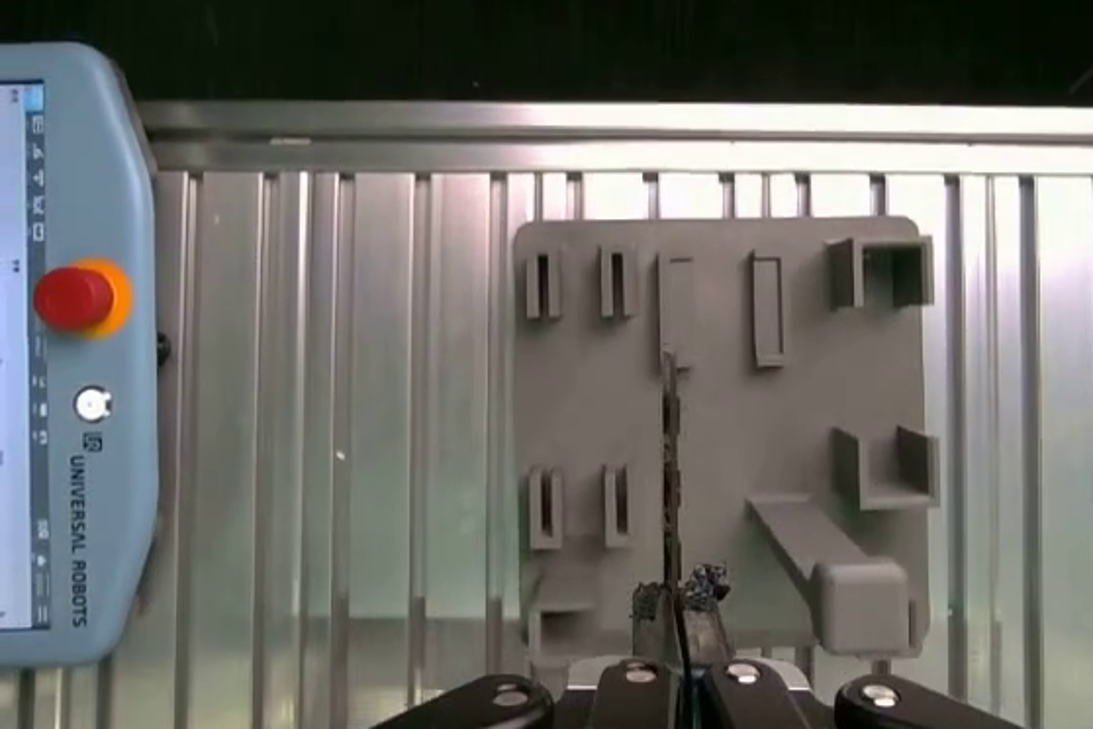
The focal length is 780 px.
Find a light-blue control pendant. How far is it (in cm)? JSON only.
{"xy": [59, 461], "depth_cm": 36.0}
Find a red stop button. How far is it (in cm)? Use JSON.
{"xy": [77, 296], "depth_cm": 34.1}
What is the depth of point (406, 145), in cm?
40.2
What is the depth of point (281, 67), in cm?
118.7
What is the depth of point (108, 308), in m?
0.35
